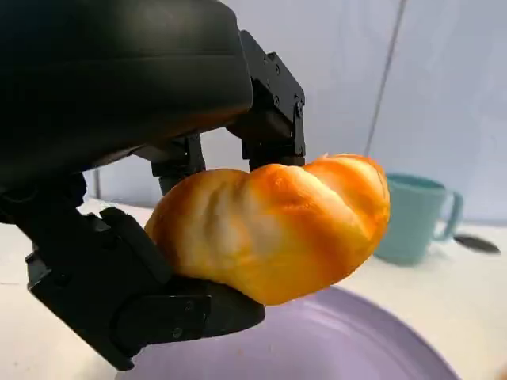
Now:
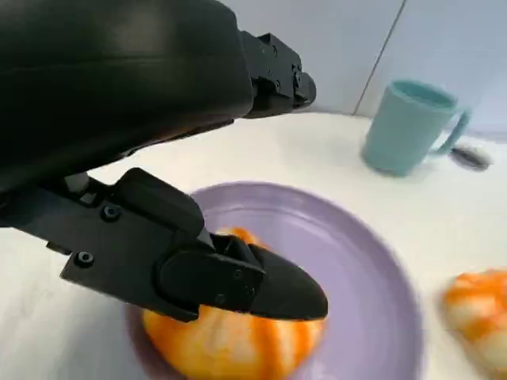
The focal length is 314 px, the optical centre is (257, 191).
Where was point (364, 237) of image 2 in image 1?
[388, 325]
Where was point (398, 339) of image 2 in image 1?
out of view
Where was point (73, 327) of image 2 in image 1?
out of view
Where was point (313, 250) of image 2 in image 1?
[334, 346]
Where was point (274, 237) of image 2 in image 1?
[288, 335]
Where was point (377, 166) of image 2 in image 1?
[386, 257]
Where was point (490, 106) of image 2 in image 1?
[480, 193]
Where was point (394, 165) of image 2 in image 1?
[403, 253]
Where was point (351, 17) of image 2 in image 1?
[332, 128]
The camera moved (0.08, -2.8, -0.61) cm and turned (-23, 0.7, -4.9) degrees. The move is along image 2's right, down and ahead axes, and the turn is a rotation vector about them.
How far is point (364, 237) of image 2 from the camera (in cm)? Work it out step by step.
Same point in image 1: (388, 325)
Lens distortion: small
Corrected for the turn = (388, 325) rotated by (23, -0.7, 4.9) degrees = (367, 201)
Parallax in y = 201 − 237 = -36 px
Pixels from centre = 201 − 191 = 10 px
Depth = (focal length × move down − pixels from centre × move ahead) / parallax = (314 × (-2.8) − 10 × (-0.61)) / (-36) = (-879.2 − (-6.1)) / (-36) = -873.1 / (-36) = 24.3 cm
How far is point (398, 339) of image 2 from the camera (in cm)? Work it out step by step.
Same point in image 1: out of view, so can't triangulate
Depth by eye ≈ 20.0 cm
